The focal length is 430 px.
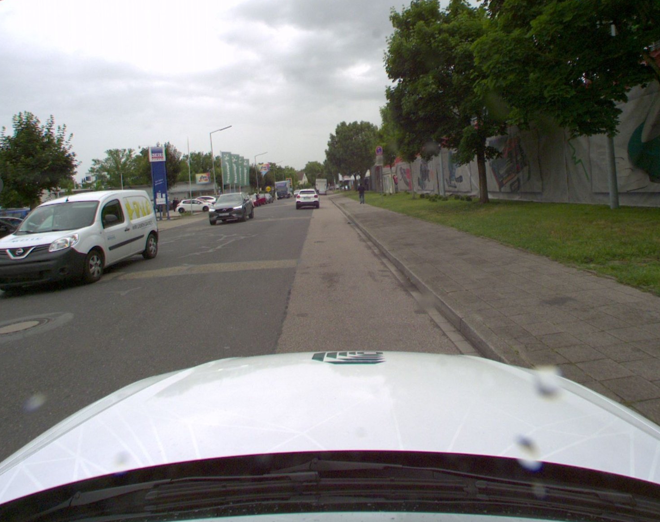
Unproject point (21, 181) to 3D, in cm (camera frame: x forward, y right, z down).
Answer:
(2099, -1484, -384)

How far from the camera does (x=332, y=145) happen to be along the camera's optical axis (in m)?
60.5

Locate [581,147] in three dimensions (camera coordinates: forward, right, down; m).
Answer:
(13.94, 8.48, -3.75)

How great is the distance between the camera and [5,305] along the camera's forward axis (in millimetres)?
7317

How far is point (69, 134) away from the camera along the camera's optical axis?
22.5m

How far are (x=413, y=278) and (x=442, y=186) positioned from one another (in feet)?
72.3

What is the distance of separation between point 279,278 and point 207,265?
246 centimetres

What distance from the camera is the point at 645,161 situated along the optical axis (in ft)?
36.8

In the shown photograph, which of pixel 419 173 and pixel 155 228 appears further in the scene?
pixel 419 173

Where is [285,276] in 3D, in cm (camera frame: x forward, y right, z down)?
(762, -74, 23)

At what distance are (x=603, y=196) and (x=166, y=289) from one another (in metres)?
13.0

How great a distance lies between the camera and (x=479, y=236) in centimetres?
986

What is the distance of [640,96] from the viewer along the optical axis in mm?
10930

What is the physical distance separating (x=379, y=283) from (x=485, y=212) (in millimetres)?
8768

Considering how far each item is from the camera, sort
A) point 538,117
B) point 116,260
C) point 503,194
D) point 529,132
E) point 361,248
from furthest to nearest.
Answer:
point 503,194
point 529,132
point 361,248
point 116,260
point 538,117

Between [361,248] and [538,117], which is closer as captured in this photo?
[538,117]

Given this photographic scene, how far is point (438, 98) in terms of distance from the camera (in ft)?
50.5

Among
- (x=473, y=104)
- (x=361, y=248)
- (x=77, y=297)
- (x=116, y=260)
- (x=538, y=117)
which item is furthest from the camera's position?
(x=473, y=104)

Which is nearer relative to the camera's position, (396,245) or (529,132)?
(396,245)

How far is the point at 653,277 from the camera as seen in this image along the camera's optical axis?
494 cm

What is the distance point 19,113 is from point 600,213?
86.6 feet

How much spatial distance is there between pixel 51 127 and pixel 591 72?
2526 cm

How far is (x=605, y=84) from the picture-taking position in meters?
8.21
